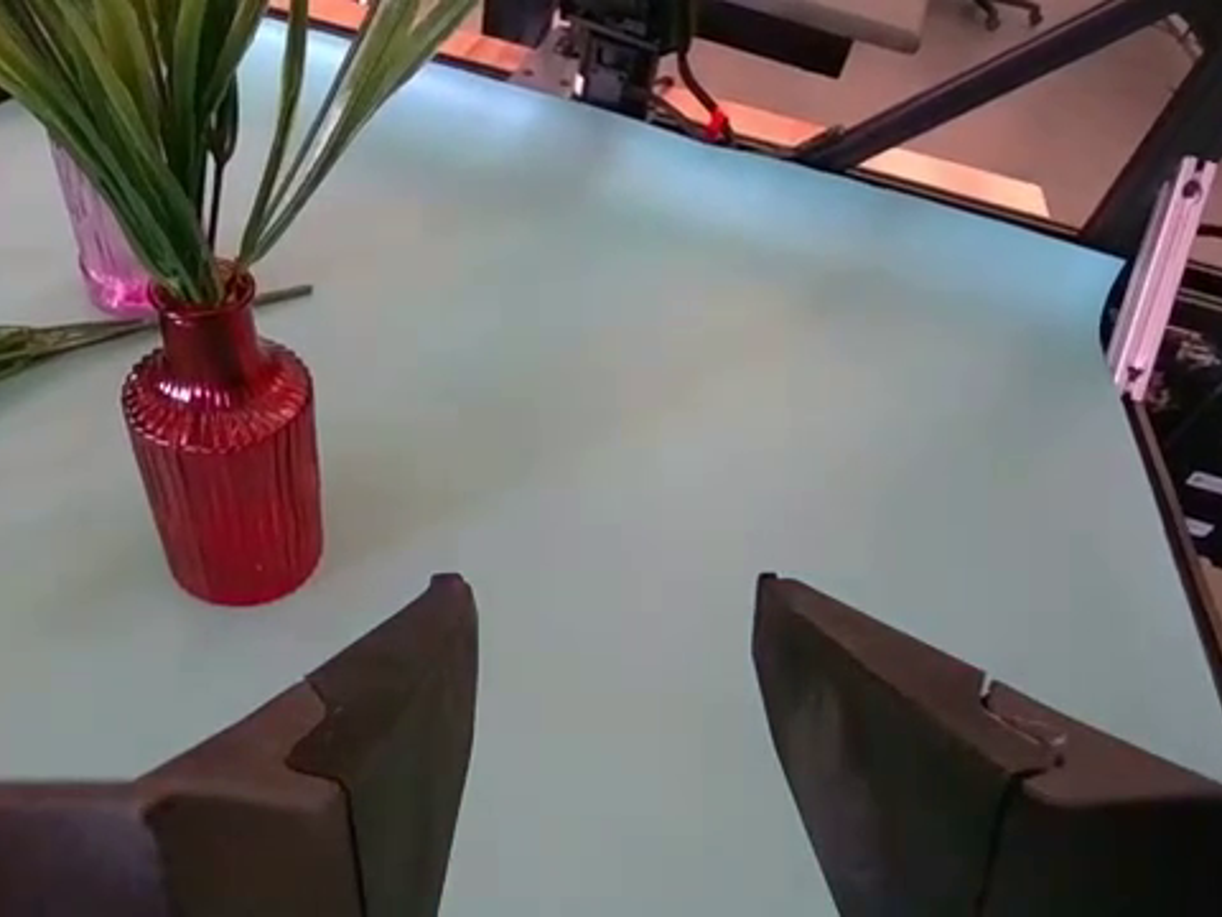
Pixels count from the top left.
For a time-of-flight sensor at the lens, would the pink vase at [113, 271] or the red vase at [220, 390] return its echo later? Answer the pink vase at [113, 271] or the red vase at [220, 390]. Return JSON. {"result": "the pink vase"}
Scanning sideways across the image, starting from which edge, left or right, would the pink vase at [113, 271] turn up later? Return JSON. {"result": "right"}
